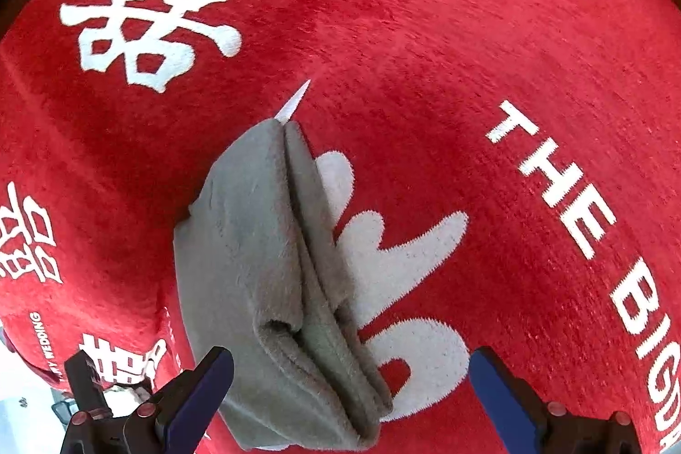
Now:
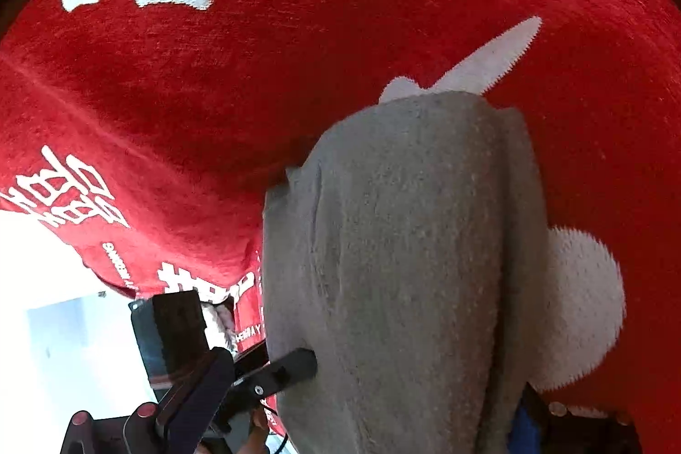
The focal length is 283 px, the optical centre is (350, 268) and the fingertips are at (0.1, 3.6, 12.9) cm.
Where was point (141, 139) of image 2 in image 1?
[105, 170]
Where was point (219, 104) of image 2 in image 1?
[156, 150]
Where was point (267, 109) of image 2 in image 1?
[182, 156]
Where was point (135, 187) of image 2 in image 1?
[84, 223]
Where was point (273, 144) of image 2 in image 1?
[183, 181]
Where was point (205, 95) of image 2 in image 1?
[150, 144]
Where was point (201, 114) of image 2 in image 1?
[144, 159]
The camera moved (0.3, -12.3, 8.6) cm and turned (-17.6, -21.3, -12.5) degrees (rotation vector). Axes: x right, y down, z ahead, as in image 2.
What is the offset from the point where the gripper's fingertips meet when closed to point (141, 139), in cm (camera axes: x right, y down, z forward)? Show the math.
In image 1: (105, 170)
Lens distortion: too large to triangulate
Depth by eye ~ 14.5 cm
Right of the camera ~ -14.9 cm
Down from the camera ~ -9.2 cm
Offset = (right, down, depth) - fingertips = (-14.9, -9.2, 14.5) - (0.1, 3.6, 12.9) = (-15.0, -12.8, 1.6) cm
Between the fingers? no
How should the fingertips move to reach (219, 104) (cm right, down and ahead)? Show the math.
In image 1: (156, 150)
Lens distortion: too large to triangulate
Depth by eye ~ 14.0 cm
Right of the camera ~ -8.1 cm
Down from the camera ~ -10.2 cm
Offset = (right, down, depth) - fingertips = (-8.1, -10.2, 14.0) - (0.1, 3.6, 12.9) = (-8.2, -13.8, 1.1) cm
Between the fingers? no
